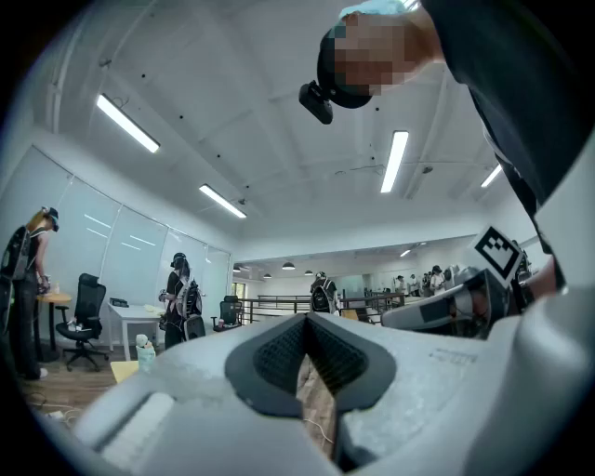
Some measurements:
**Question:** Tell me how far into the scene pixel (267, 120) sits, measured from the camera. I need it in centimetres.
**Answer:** 179.5 centimetres

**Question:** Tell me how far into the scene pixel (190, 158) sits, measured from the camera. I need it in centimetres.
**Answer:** 209.2 centimetres

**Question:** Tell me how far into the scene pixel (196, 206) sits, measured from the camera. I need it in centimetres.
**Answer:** 292.0 centimetres

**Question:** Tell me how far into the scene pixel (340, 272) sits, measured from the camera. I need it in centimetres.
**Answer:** 526.1 centimetres

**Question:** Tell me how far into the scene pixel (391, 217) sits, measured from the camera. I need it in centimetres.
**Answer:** 304.3 centimetres

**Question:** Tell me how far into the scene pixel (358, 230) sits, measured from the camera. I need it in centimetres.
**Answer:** 318.5 centimetres

